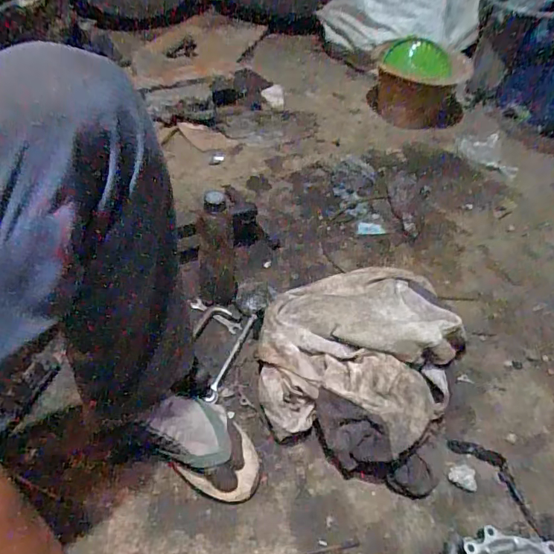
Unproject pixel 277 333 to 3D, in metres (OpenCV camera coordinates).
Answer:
(0.001, 0.087, 0.701)

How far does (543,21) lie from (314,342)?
43.89 inches

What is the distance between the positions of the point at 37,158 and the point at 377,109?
106.0 cm

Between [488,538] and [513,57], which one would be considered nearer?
[488,538]

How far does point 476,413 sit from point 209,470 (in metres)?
0.431

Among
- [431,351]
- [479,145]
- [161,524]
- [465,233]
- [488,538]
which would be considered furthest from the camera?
[479,145]

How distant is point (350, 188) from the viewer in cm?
105.3

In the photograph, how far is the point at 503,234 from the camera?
99.6 centimetres

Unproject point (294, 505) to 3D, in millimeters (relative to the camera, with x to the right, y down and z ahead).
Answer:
(24, 317, 631)

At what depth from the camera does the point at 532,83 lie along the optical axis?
1.256m

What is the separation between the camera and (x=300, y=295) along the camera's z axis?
2.612ft

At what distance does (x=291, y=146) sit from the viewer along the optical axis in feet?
3.831

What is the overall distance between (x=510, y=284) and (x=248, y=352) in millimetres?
543

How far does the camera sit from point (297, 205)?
1.022 m

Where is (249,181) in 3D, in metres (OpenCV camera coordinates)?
(-0.066, -0.225, 1.067)

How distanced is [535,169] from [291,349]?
878mm

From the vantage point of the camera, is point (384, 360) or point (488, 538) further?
point (384, 360)

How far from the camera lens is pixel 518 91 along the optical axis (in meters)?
1.267

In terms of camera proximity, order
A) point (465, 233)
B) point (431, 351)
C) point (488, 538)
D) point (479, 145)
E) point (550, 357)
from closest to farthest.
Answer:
1. point (488, 538)
2. point (431, 351)
3. point (550, 357)
4. point (465, 233)
5. point (479, 145)

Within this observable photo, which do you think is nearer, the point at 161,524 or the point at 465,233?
the point at 161,524

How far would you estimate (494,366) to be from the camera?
2.598ft

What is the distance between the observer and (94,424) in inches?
21.94

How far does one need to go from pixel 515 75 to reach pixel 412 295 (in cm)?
88.1
